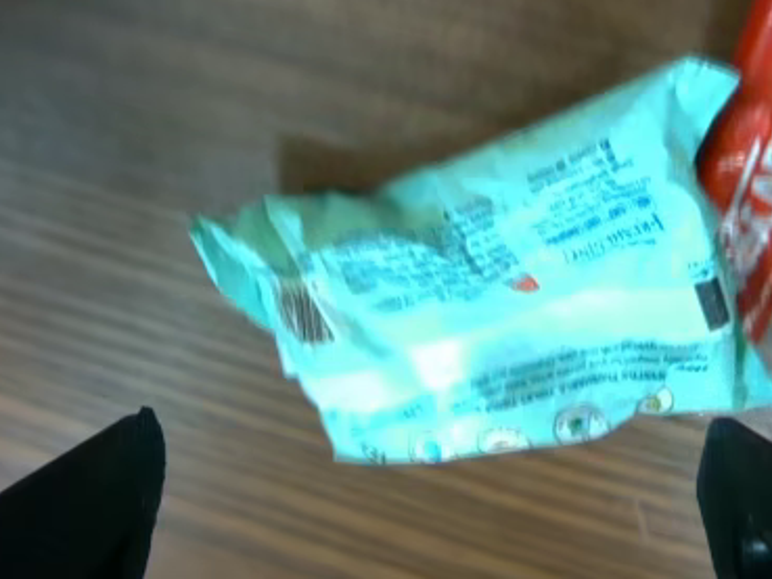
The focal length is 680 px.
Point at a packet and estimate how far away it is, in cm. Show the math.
Position in the image: (490, 304)
Opposite edges: (464, 157), (514, 448)
Apparent span = √((514 − 464)² + (448 − 157)²) = 295 px
Physical span ≈ 6.7 cm
Distance from the camera = focal length × physical span ÷ apparent span = 680 × 6.7 ÷ 295 = 15.4 cm
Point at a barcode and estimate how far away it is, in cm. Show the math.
Position in the image: (300, 314)
Opposite edges: (284, 290), (317, 343)
Apparent span = √((317 − 284)² + (343 − 290)²) = 62 px
Physical span ≈ 1.4 cm
Distance from the camera = focal length × physical span ÷ apparent span = 680 × 1.4 ÷ 62 = 15.4 cm
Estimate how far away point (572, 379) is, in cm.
14.7
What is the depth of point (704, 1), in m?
0.137
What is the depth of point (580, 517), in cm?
20.4
